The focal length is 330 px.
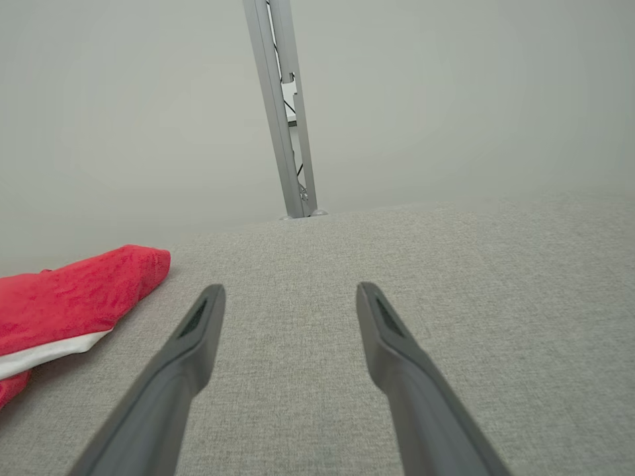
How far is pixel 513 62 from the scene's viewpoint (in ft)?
1.899

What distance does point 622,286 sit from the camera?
227 millimetres

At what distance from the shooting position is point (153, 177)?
2.156ft

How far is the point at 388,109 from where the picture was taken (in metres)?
0.616

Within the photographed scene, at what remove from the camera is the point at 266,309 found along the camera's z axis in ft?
0.778

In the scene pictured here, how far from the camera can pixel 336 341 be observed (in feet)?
0.667

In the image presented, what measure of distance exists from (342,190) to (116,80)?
1.530 ft

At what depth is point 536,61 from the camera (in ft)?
1.895

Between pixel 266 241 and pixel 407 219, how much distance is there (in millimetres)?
151

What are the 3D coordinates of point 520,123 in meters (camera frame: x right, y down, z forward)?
(0.359, -0.202, 0.628)

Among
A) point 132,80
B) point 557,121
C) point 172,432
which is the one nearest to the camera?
point 172,432

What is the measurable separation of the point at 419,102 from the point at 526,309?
48.7 centimetres

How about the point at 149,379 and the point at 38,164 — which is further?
the point at 38,164

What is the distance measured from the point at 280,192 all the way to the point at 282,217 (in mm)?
57

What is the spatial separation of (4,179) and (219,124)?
50.3cm

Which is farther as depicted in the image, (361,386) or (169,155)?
(169,155)

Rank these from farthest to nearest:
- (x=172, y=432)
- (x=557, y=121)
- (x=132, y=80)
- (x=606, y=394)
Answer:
(x=557, y=121)
(x=132, y=80)
(x=606, y=394)
(x=172, y=432)

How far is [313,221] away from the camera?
39.8 centimetres

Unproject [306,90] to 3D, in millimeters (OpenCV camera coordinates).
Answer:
(-22, -261, 599)

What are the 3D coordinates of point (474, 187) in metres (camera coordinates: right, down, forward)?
(0.309, -0.099, 0.687)

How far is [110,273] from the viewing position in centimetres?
24.3

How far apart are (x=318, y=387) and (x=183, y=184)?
59.9 centimetres

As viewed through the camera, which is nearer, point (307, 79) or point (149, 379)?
point (149, 379)
